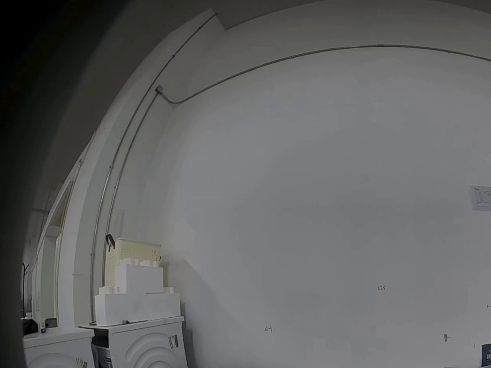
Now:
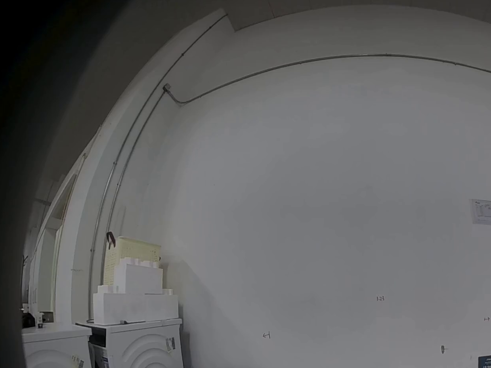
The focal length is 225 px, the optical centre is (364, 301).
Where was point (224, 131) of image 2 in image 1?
[219, 128]
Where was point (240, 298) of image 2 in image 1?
[241, 293]
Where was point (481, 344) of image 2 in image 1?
[484, 333]
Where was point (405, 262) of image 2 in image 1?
[405, 250]
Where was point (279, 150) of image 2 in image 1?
[274, 144]
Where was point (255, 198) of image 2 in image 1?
[252, 192]
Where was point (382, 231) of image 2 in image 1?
[381, 220]
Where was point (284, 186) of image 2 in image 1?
[281, 180]
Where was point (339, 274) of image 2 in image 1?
[339, 265]
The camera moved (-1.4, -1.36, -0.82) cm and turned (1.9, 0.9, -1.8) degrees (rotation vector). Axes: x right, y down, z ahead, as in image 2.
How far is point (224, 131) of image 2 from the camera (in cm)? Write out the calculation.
Same point in image 1: (219, 128)
Lens distortion: too large to triangulate
Estimated depth ≈ 122.0 cm
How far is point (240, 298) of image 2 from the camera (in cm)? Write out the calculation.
Same point in image 1: (241, 293)
Lens distortion: too large to triangulate
Estimated depth ≈ 120.8 cm
